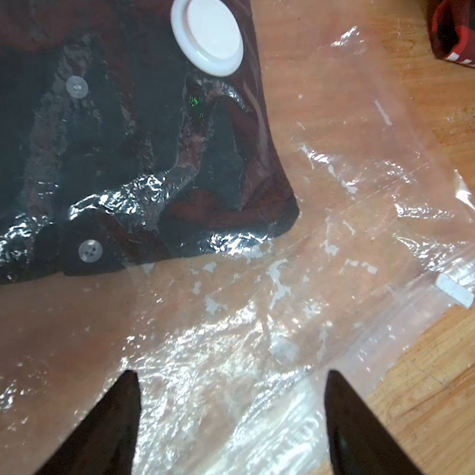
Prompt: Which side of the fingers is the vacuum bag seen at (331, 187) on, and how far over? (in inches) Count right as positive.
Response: 3.4

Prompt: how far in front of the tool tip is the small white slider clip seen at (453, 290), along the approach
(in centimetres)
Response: 15.1

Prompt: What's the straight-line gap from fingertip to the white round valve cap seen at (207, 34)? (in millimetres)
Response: 176

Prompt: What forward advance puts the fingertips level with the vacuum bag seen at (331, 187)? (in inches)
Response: 6.8

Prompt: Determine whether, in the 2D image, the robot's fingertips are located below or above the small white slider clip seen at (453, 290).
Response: below

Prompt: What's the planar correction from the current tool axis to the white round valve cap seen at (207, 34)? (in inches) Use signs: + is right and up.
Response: -0.5, 3.8

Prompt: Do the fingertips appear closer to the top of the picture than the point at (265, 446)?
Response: yes

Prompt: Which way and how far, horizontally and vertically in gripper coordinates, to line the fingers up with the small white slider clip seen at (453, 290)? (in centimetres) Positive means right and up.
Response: 20.2, -8.9

